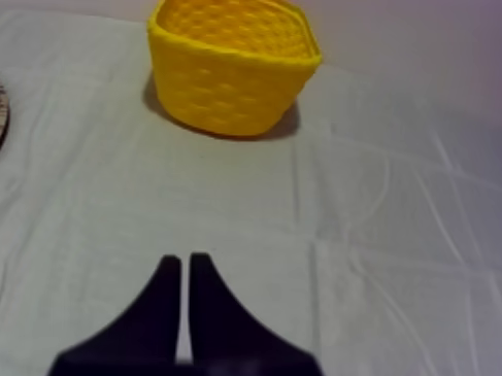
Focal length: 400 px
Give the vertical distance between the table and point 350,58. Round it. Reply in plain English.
Its height is 2 centimeters.
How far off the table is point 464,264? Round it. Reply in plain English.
Its height is 0 centimeters.
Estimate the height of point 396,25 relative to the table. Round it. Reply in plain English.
Its height is 10 centimeters.
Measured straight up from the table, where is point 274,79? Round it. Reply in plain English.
Its height is 9 centimeters.
